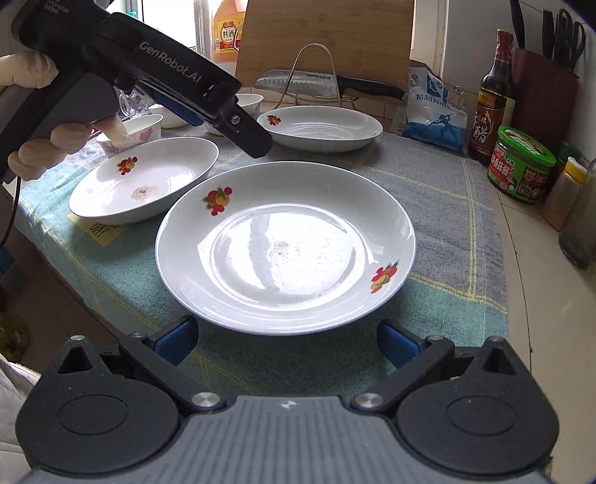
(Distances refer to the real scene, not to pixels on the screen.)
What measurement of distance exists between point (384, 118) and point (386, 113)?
1.3 centimetres

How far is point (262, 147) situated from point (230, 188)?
0.312ft

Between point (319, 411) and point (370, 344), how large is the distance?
11.2cm

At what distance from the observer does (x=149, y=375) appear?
0.208 feet

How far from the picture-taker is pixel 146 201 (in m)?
0.265

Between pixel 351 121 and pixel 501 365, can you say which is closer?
pixel 501 365

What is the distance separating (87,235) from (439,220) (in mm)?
359

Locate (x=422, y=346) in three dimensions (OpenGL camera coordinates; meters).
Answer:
(0.049, -0.033, -0.089)

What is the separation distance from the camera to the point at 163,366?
6.7cm

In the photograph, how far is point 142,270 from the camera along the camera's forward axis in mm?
200

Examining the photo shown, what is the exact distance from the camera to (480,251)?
0.682 feet

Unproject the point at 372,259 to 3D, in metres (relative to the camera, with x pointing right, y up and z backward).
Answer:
(0.061, -0.003, -0.194)

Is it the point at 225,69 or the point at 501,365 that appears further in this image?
the point at 225,69

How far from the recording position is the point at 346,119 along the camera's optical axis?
413mm

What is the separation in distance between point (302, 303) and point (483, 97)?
0.439 m

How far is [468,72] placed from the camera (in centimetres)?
36.0

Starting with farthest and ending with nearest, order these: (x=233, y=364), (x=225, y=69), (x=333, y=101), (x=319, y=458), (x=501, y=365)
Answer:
1. (x=225, y=69)
2. (x=333, y=101)
3. (x=233, y=364)
4. (x=501, y=365)
5. (x=319, y=458)

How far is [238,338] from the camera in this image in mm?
159

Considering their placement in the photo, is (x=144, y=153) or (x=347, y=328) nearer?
(x=347, y=328)

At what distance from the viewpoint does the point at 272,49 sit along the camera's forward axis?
456 mm

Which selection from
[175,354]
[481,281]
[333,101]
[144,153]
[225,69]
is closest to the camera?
[175,354]

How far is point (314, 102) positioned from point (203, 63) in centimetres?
46.4

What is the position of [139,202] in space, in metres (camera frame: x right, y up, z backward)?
(-0.160, 0.058, -0.266)
